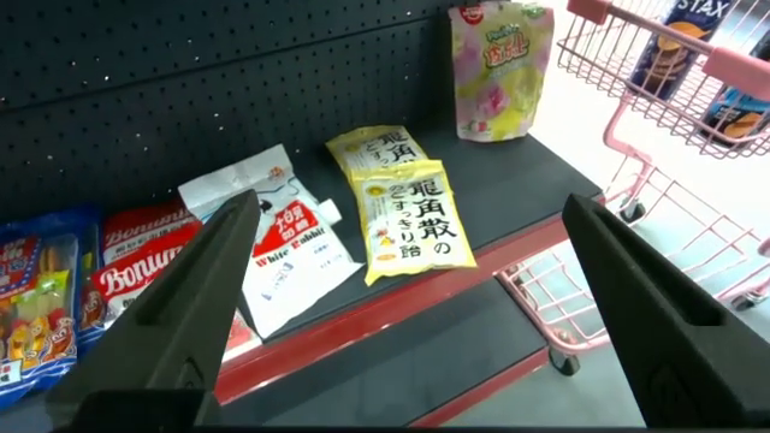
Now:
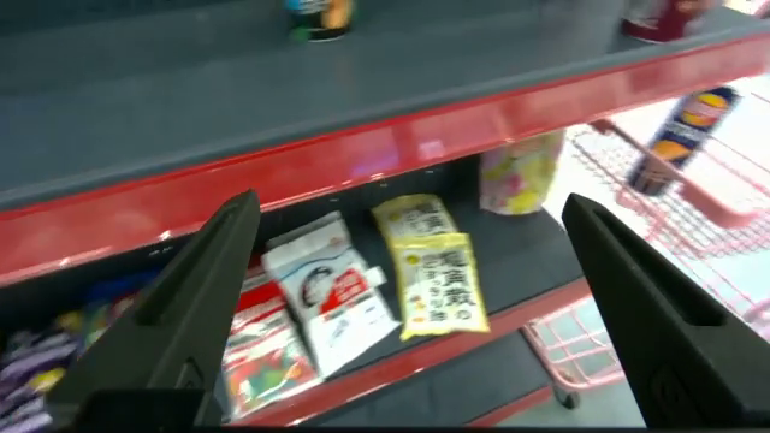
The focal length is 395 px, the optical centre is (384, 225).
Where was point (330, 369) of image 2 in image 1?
[269, 327]
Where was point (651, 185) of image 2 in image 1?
[659, 86]
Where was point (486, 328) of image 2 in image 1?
[472, 264]
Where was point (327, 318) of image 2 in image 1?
[265, 261]
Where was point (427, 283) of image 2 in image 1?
[396, 214]
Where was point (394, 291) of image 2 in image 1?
[354, 230]
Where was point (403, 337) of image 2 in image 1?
[367, 280]
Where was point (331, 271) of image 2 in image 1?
[270, 205]
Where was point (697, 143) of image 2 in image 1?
[718, 21]
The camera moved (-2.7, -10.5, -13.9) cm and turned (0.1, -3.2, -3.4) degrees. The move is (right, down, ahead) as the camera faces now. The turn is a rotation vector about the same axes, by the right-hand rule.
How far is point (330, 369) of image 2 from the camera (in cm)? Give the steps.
In image 1: (269, 327)
Lens distortion: small
Without the rotation = (269, 327) rotated by (-0.1, 3.2, 3.4) degrees = (287, 320)
Shift in y = 320 − 369 = -49 px
Pixels from centre = 320 − 225 = 95 px
Depth = (focal length × move down − pixels from centre × move ahead) ÷ shift = (395 × (-10.5) − 95 × (-13.9)) ÷ (-49) = (-4147.5 − (-1320.5)) ÷ (-49) = -2827 ÷ (-49) = 57.7 cm
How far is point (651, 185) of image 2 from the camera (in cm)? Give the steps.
In image 1: (659, 86)
Lens distortion: small
Without the rotation = (659, 86) rotated by (-0.1, 3.2, 3.4) degrees = (701, 99)
Shift in y = 99 − 185 = -86 px
Pixels from centre = 99 − 225 = -126 px
Depth = (focal length × move down − pixels from centre × move ahead) ÷ shift = (395 × (-10.5) − (-126) × (-13.9)) ÷ (-86) = (-4147.5 − 1751.4) ÷ (-86) = -5898.9 ÷ (-86) = 68.6 cm
